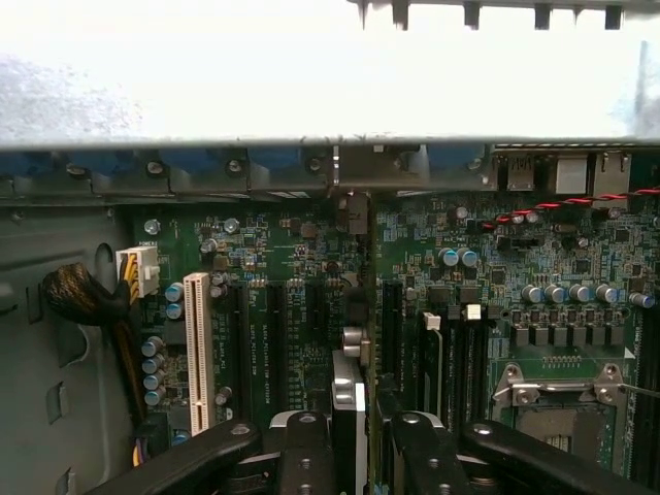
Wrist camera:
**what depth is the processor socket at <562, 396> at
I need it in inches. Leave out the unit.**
8.8

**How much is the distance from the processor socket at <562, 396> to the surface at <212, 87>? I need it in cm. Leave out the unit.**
24.3

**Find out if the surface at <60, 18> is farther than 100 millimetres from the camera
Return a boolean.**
False

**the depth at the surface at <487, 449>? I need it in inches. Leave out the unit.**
3.6

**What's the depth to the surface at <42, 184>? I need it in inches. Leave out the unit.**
4.1

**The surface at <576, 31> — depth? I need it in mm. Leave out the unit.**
63

